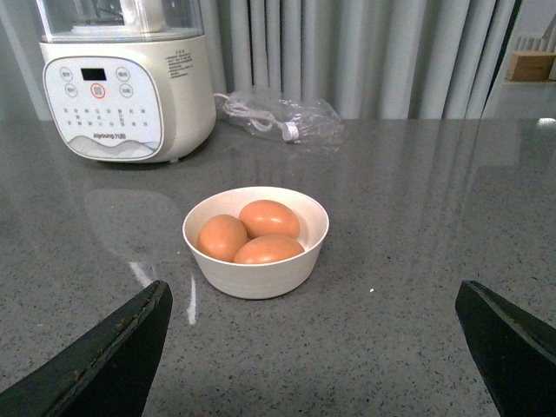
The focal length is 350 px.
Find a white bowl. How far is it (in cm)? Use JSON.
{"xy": [267, 280], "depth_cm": 24.8}
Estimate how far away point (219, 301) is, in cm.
27.0
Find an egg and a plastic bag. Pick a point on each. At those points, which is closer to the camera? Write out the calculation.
Egg: at (269, 248), depth ≈ 25.6 cm
Plastic bag: at (259, 110), depth ≈ 63.2 cm
Depths: 25.6 < 63.2
Closer to the camera: egg
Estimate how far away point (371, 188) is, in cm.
43.7
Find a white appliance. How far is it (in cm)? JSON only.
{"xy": [126, 74], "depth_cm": 40.8}
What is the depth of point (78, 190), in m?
0.44
